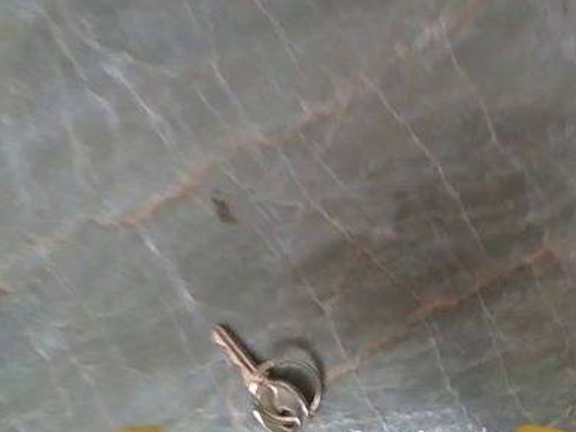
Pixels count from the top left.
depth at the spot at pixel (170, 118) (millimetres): 135
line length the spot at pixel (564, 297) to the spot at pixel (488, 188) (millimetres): 26
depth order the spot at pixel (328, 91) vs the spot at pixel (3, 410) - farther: spot at pixel (3, 410)
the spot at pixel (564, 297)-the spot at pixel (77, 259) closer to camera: spot at pixel (564, 297)
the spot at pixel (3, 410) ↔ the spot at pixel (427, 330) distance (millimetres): 114
